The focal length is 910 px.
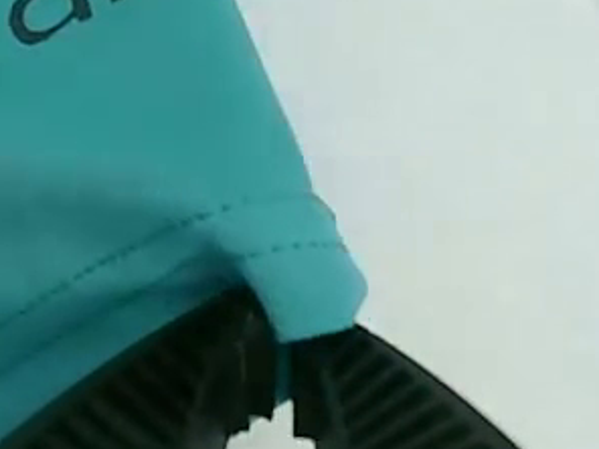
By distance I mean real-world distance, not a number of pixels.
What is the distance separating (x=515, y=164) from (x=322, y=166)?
4.9 centimetres

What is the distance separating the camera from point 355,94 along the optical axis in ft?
0.736

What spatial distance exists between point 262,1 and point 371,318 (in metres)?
0.083

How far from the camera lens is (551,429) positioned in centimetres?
23.0

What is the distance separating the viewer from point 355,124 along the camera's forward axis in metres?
0.224

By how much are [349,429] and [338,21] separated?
0.456 ft

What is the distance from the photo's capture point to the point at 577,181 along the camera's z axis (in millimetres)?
229

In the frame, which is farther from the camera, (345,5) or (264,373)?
(345,5)

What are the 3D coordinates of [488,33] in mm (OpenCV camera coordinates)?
(48, -48, 227)

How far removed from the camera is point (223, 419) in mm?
120

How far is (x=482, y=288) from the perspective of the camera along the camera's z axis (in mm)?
228

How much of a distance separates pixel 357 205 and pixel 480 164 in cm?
3.3

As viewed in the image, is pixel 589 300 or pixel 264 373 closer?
pixel 264 373

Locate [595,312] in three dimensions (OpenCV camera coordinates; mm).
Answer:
(75, 22, 230)

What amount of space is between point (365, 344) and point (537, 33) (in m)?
0.135

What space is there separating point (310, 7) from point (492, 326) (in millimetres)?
92

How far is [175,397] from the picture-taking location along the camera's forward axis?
0.361ft

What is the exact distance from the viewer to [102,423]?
0.340 ft

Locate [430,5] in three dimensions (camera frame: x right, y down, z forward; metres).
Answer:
(0.033, -0.055, 0.226)

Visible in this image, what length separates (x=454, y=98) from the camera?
226 millimetres
